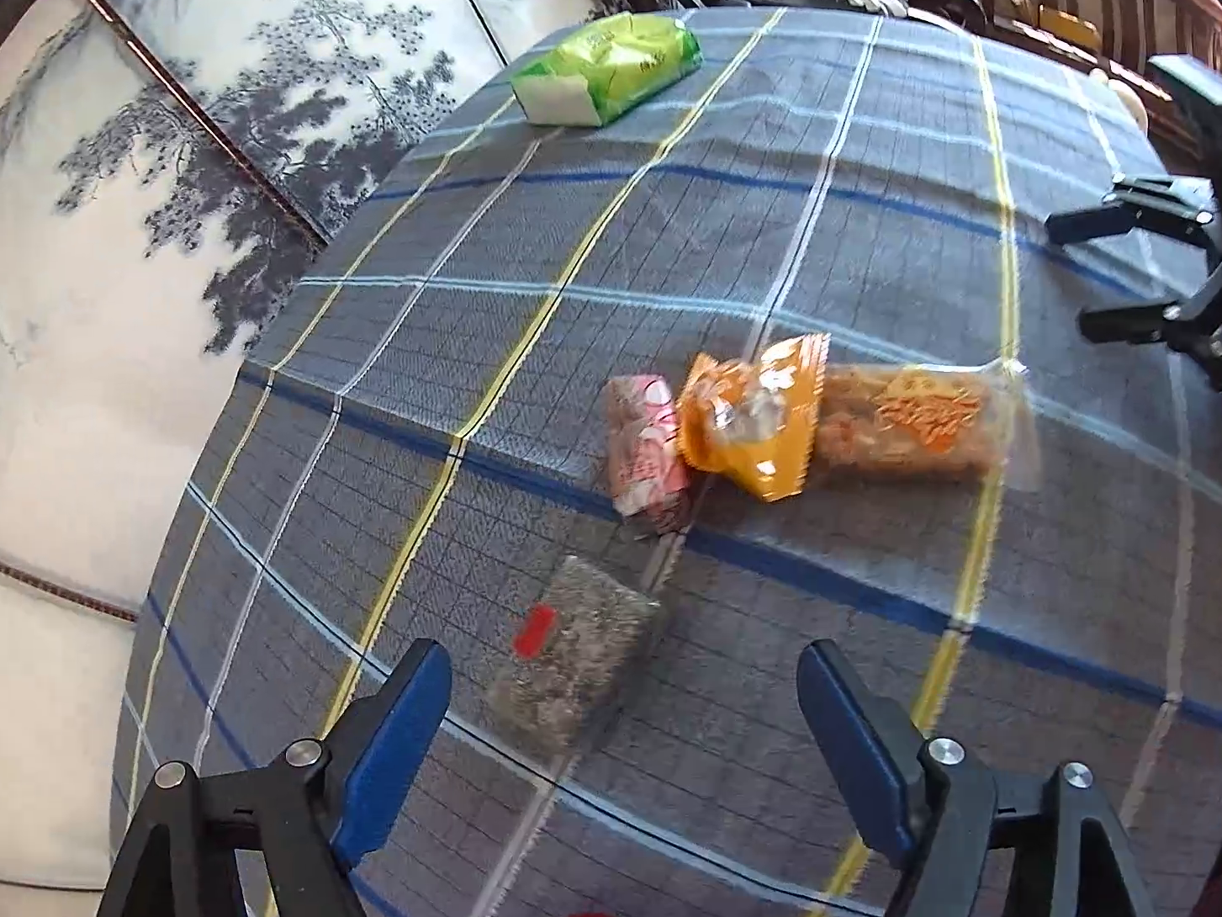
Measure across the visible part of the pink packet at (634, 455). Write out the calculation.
Physical size ≈ 2.4 cm
Edges: (606, 458), (678, 451)
Apparent size = √((678 - 606)² + (458 - 451)²) = 72 px
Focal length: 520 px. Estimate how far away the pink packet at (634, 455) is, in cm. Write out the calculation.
Depth = focal length · physical size / apparent size = 520 · 2.4 / 72 = 17.3 cm
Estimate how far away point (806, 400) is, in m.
0.157
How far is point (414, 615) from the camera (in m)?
0.210
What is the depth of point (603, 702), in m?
0.155
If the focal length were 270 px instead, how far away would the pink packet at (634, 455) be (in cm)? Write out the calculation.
Depth = focal length · physical size / apparent size = 270 · 2.4 / 72 = 9.0 cm
